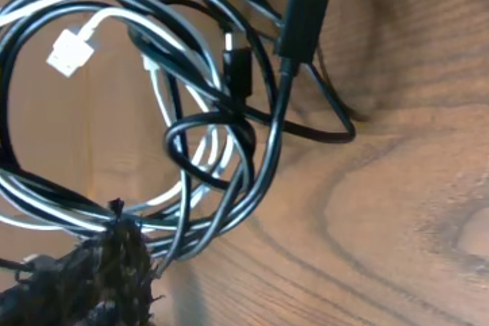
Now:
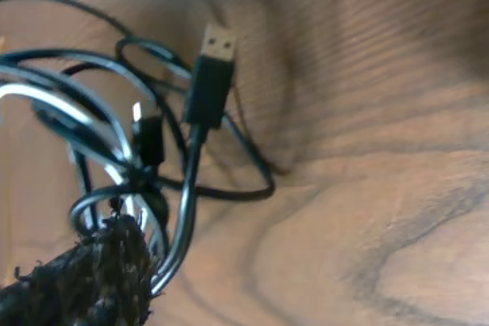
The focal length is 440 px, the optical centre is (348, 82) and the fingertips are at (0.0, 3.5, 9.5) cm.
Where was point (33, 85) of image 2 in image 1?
[131, 10]
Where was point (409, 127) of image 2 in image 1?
out of view
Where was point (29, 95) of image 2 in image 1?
[128, 18]
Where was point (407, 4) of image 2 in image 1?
out of view
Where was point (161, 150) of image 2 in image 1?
[249, 83]
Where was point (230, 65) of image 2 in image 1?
out of view
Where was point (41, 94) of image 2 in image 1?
[138, 18]
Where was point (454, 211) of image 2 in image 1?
out of view
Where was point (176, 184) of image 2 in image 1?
[264, 117]
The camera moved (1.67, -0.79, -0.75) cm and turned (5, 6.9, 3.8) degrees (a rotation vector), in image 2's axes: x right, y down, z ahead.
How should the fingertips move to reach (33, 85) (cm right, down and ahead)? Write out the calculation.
Match in image 1: (131, 10)
Lens distortion: small, but the shift is too small to rely on once the turn is undone
Estimated depth ≈ 16.3 cm
Right of the camera = (x - centre x) * depth / focal length = (33 - 348) * 16.3 / 440 = -11.7 cm
Down from the camera = (y - centre y) * depth / focal length = (85 - 82) * 16.3 / 440 = 0.1 cm
Offset = (right, down, depth) - fingertips = (-11.7, 0.1, 16.3) - (0.0, 3.5, 9.5) = (-11.7, -3.4, 6.8) cm
Between the fingers? no
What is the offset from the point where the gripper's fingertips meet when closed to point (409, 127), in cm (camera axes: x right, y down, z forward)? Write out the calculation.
Match in image 1: out of view, so can't triangulate
Estimated depth ≈ 17.3 cm
Right of the camera = (x - centre x) * depth / focal length = (409 - 348) * 17.3 / 440 = 2.4 cm
Down from the camera = (y - centre y) * depth / focal length = (127 - 82) * 17.3 / 440 = 1.8 cm
Offset = (right, down, depth) - fingertips = (2.4, 1.8, 17.3) - (0.0, 3.5, 9.5) = (2.4, -1.7, 7.8) cm
Between the fingers? no
